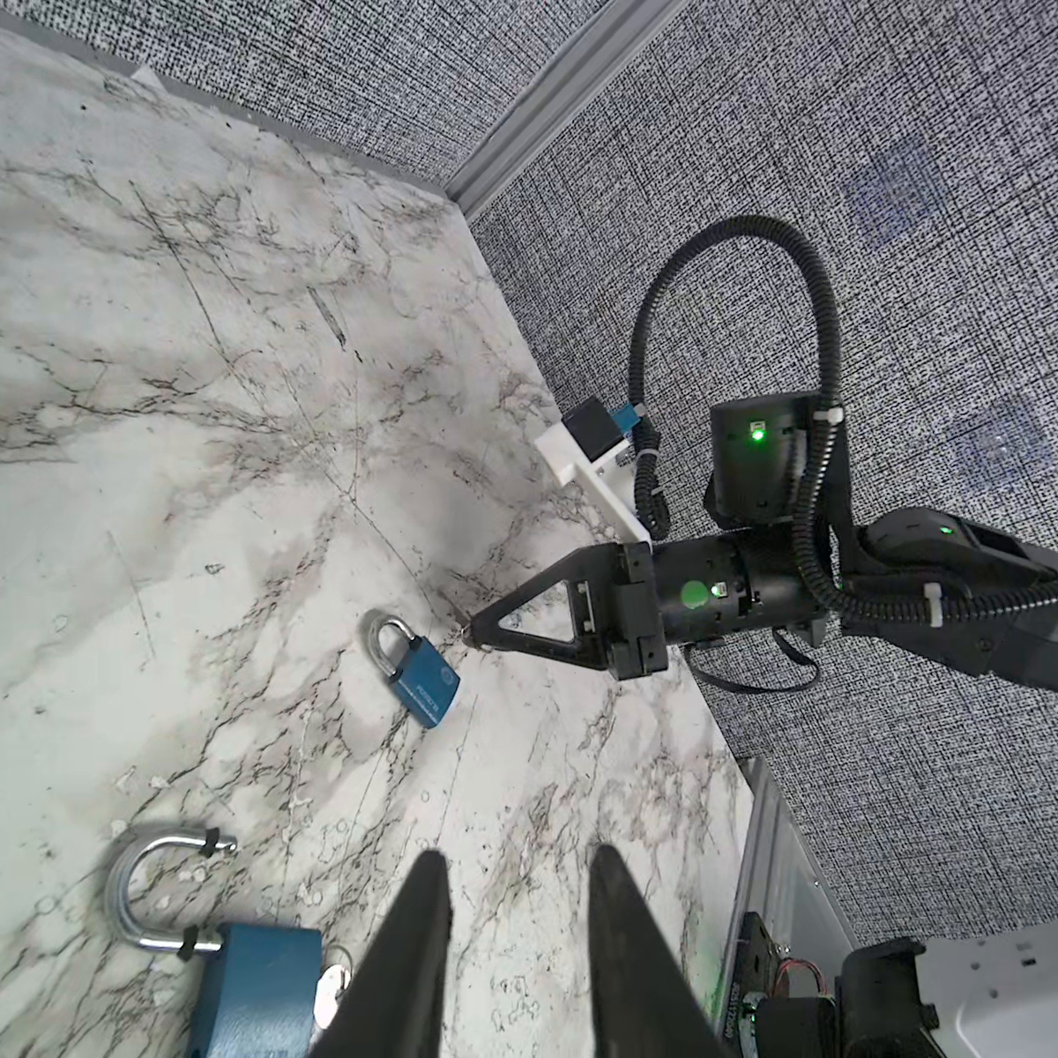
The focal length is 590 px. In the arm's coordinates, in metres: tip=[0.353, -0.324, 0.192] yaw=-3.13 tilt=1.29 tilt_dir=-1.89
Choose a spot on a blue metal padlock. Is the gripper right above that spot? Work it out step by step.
Blue metal padlock: pixel (422, 677)
Spot straight below the gripper: (78, 973)
Offset right in the image ≈ 0.116 m
Offset up in the image ≈ 0.133 m
Image right, in the arm's axes = (cos(yaw), sin(yaw)) = (cos(-3.13), sin(-3.13)) = (-1.000, -0.012)
Image up, in the arm's axes = (-sin(yaw), cos(yaw)) = (0.012, -1.000)
Move = offset right × image right + offset up × image up = 0.116 × (-1.000, -0.012) + 0.133 × (0.012, -1.000) = (-0.114, -0.134) m
Goal = tip + move = (0.353, -0.324) + (-0.114, -0.134) = (0.239, -0.458) m
Length of the move = √((-0.114)² + (-0.134)²) = 0.176 m
Lined up (within 0.02 m)? 0.176 ≥ 0.02, so no
